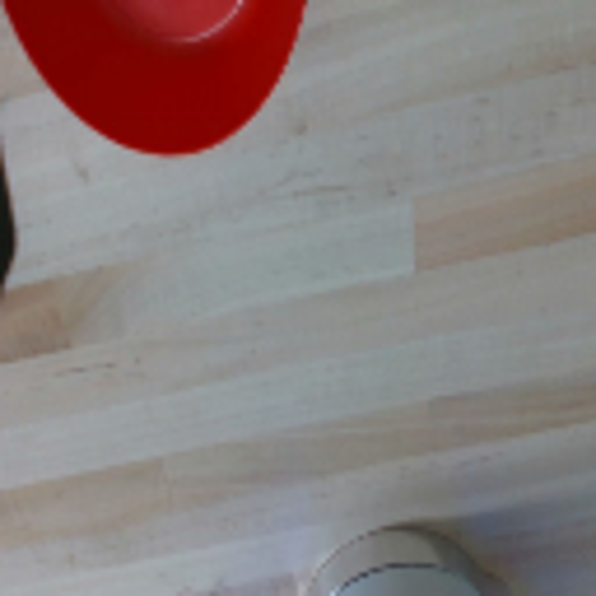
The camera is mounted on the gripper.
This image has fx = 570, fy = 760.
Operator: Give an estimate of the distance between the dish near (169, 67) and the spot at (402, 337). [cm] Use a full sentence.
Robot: Going straight from the dish near (169, 67) to the spot at (402, 337) covers 15.9cm.
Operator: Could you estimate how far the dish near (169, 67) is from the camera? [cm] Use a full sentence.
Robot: Seen from the camera, the dish near (169, 67) lies at a depth of 24.5cm.
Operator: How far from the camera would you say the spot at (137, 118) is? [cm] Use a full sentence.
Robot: In this image, the depth of the spot at (137, 118) is roughly 23.1cm.
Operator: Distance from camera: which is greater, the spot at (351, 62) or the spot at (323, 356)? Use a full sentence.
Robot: Checking the spot at (351, 62) against the spot at (323, 356), the farther from the camera turns out to be the spot at (323, 356).
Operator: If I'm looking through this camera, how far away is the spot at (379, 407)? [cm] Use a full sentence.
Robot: The spot at (379, 407) has a depth from the camera of 33.4cm.
